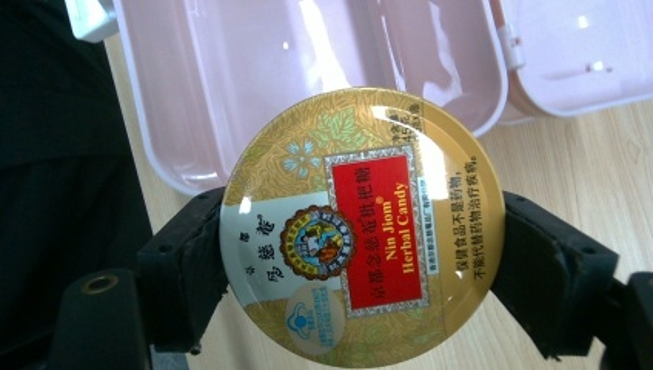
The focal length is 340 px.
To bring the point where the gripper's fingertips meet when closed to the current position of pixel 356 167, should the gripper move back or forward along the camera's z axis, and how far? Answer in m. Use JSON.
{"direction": "back", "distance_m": 0.036}

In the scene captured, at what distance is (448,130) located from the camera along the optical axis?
3.00 inches

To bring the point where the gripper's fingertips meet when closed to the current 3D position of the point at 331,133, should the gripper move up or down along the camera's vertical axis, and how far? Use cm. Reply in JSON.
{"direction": "up", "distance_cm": 1.8}

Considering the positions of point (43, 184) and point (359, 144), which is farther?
point (43, 184)

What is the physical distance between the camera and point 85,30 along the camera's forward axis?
14.8 centimetres

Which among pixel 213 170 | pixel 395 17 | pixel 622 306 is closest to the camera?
pixel 622 306

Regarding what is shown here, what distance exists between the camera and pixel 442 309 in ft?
0.265

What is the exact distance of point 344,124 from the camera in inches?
2.98

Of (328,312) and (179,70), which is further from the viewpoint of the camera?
(179,70)

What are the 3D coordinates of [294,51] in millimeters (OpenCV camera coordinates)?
(-24, -104, 263)

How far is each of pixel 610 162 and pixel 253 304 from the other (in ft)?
1.148

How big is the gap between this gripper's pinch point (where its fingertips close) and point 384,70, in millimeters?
190

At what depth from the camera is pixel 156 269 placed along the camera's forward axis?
0.063 m

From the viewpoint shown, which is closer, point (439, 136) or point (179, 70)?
point (439, 136)

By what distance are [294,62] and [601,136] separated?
0.277 metres

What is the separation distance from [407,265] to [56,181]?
0.292 meters

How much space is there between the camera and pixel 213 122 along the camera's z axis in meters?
0.254

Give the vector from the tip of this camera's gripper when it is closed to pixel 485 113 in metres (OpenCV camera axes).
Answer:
(0.064, -0.039, 0.040)

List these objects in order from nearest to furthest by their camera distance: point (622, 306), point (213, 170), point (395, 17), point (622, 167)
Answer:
1. point (622, 306)
2. point (213, 170)
3. point (395, 17)
4. point (622, 167)

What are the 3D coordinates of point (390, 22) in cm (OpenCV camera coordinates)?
(5.3, -13.2, 27.2)

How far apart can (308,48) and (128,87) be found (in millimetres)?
140

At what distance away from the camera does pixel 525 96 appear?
0.159 metres

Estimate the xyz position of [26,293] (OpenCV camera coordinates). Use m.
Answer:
(-0.237, 0.087, 0.264)

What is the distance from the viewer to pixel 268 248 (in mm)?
78

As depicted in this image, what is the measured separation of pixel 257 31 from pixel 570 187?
29.5 centimetres

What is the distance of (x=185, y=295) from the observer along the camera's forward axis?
0.215ft

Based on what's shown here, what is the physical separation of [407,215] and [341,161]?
0.065 ft
